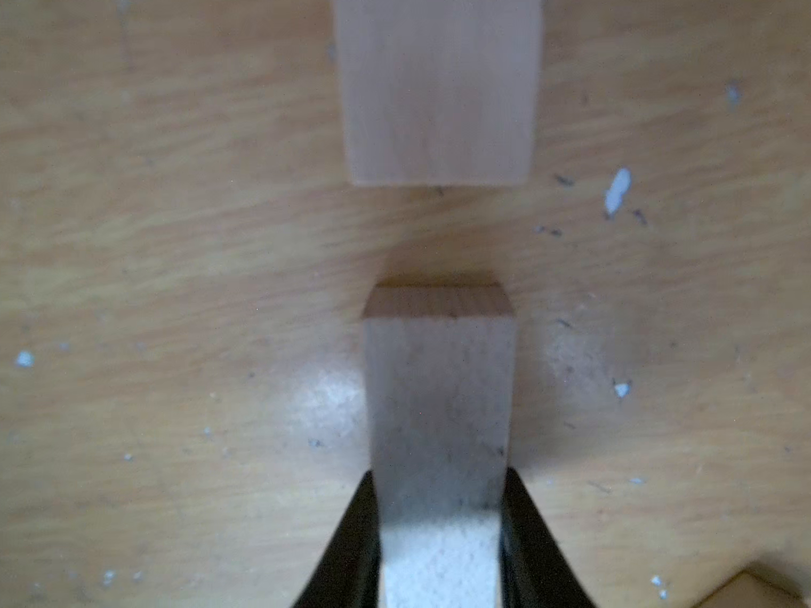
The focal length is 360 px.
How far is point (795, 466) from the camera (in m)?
0.10
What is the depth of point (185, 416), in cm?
9.0
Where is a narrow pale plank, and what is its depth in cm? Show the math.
Position in the image: (450, 396)
Endpoints: (371, 447), (507, 447)
Size in pixels = 507 - 371 = 136 px
Physical size ≈ 2.8 cm
Depth = focal length × physical size / size in pixels = 360 × 2.8 / 136 = 7.4 cm
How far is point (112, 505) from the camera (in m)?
0.10
